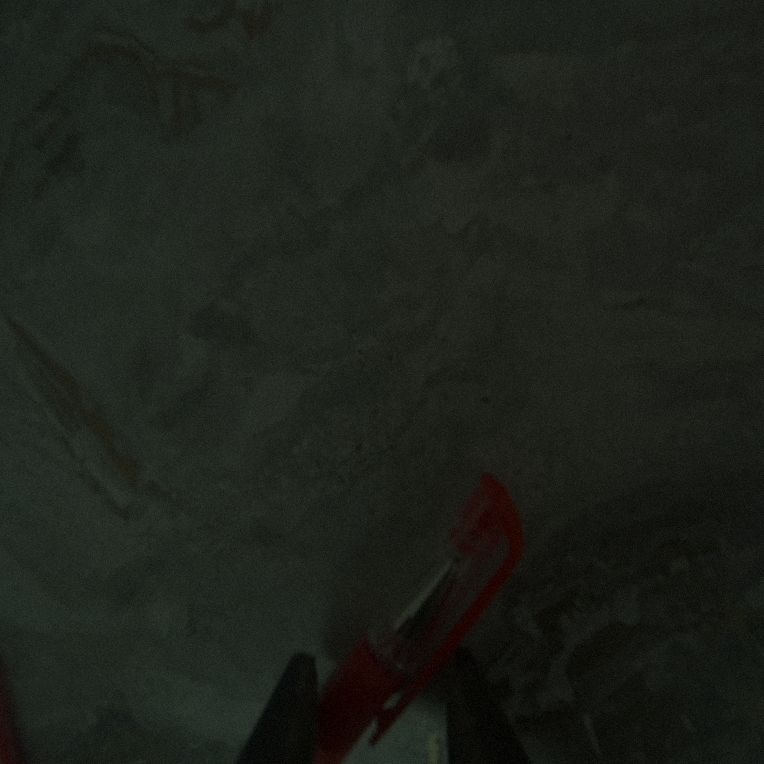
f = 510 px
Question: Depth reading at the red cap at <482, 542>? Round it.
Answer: 9 cm.

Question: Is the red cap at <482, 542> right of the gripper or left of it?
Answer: Right, as far as I can tell.

